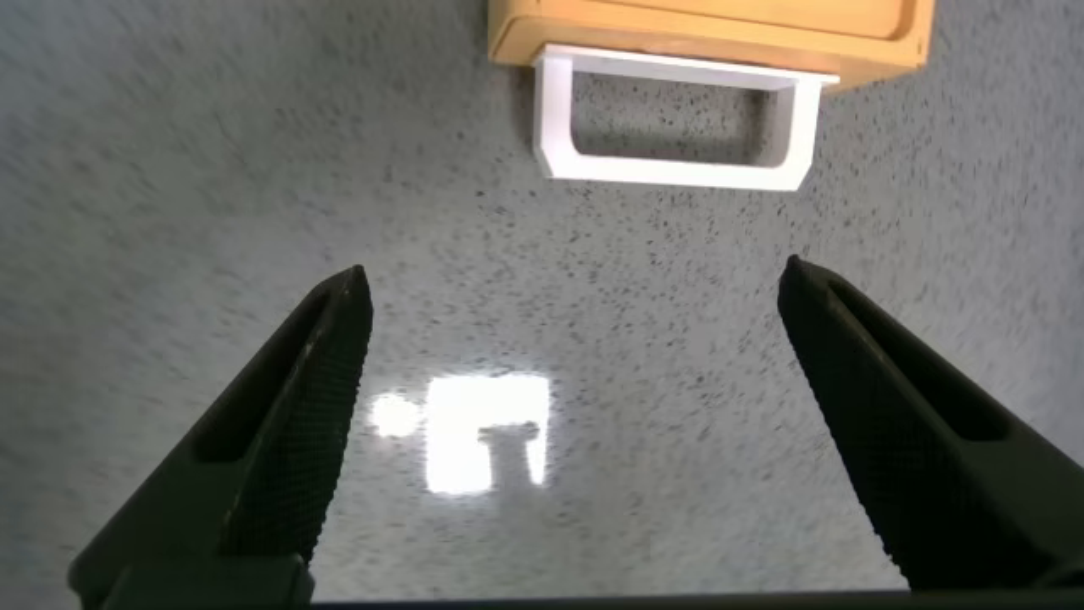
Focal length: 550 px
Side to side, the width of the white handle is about six centimetres.
